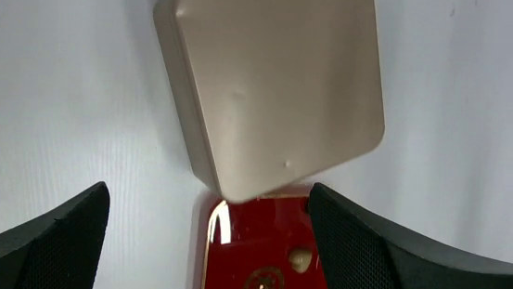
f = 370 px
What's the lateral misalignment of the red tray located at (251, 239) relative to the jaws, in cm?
4.2 centimetres to the right
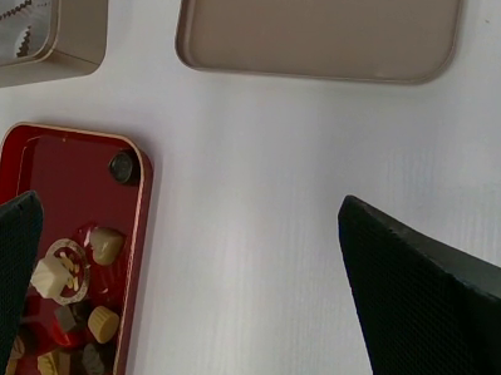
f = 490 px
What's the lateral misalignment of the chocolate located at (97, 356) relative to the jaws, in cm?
7.3 centimetres to the left
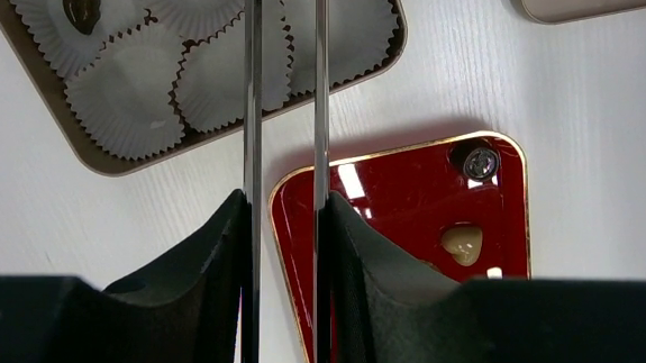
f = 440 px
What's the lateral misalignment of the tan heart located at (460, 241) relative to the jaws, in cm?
11.8 centimetres to the right
